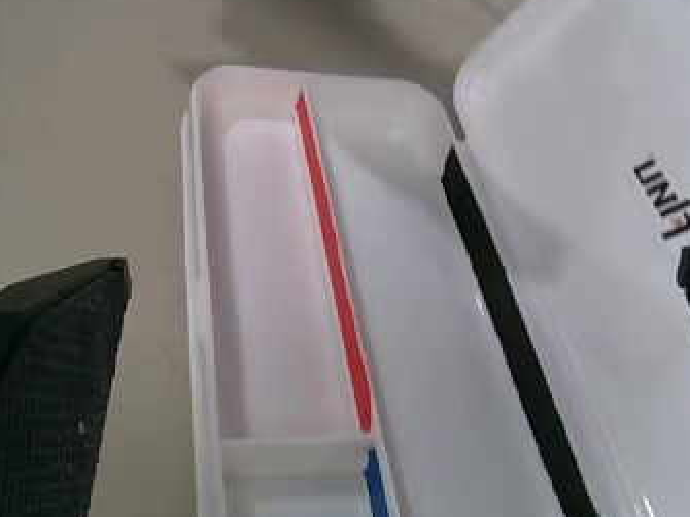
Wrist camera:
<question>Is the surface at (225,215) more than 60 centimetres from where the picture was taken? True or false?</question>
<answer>False.</answer>
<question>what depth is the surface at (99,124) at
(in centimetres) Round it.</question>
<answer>Roughly 27 centimetres.</answer>
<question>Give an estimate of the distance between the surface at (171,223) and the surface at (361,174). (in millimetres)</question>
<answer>Roughly 68 millimetres.</answer>
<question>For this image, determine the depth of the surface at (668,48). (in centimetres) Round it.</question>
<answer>Roughly 23 centimetres.</answer>
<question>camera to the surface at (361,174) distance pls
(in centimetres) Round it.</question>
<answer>Roughly 28 centimetres.</answer>
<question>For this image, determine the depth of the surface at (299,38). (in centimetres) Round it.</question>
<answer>Roughly 33 centimetres.</answer>
